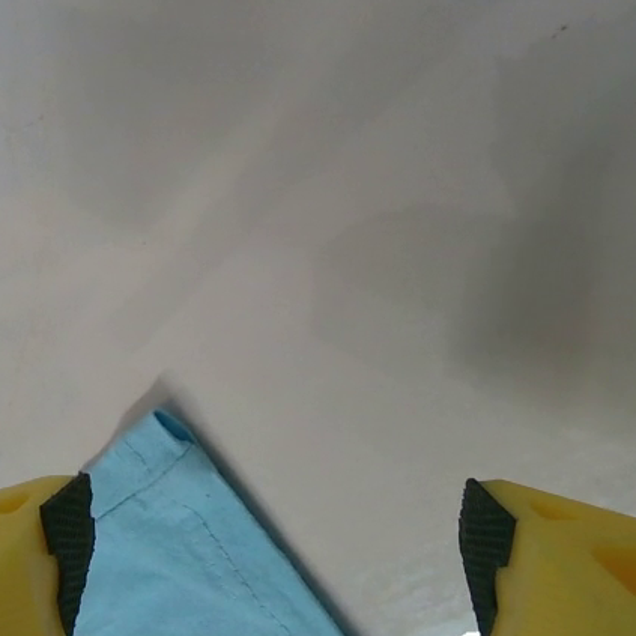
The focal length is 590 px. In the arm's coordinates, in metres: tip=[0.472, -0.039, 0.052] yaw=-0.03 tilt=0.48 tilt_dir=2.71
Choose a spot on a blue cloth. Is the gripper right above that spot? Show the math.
Blue cloth: pixel (190, 579)
Where the gripper would land: (350, 412)
Offset right in the picture: about -0.043 m
Offset up in the picture: about -0.060 m
Picture right, in the arm's axes = (cos(yaw), sin(yaw)) = (cos(-0.03), sin(-0.03)) = (1.000, -0.030)
Picture up, in the arm's axes = (-sin(yaw), cos(yaw)) = (0.030, 1.000)
Move = offset right * picture right + offset up * picture up = -0.043 * (1.000, -0.030) + (-0.060) * (0.030, 1.000) = (-0.045, -0.059) m
New position = tip + move = (0.472, -0.039) + (-0.045, -0.059) = (0.427, -0.098) m
Length of the move = sqrt((-0.045)^2 + (-0.059)^2) = 0.074 m
Lined up (within 0.02 m)? 0.074 >= 0.02, so no
